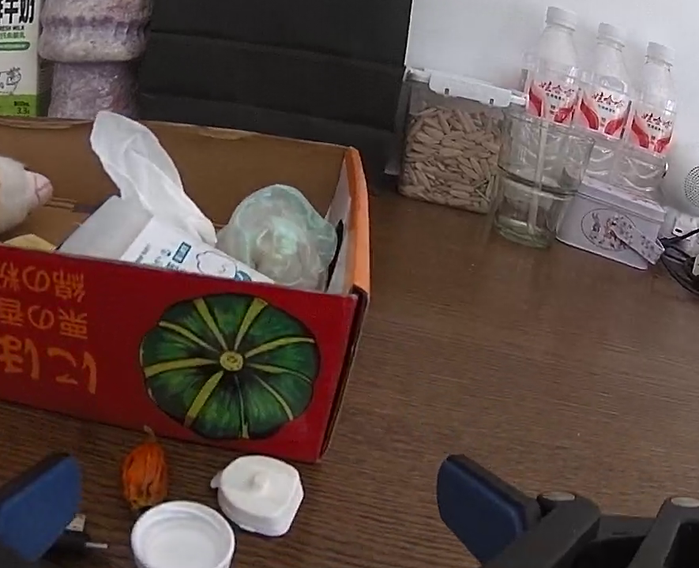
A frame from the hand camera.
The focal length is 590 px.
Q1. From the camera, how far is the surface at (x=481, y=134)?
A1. 0.540 m, roughly.

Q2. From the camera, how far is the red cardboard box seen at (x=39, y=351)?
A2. 0.186 m, roughly.

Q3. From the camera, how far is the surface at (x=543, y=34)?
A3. 0.565 m, roughly.

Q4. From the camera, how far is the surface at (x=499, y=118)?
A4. 0.533 m, roughly.

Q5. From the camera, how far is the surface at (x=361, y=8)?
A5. 0.498 m, roughly.

